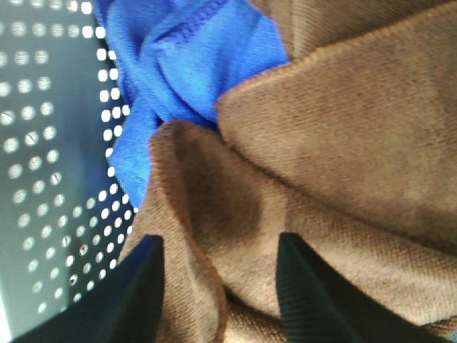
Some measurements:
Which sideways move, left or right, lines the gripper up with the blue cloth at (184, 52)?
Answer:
left
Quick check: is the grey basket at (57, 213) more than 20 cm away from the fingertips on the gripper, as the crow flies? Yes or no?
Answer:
no
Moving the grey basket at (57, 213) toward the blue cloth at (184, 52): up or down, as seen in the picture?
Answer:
up
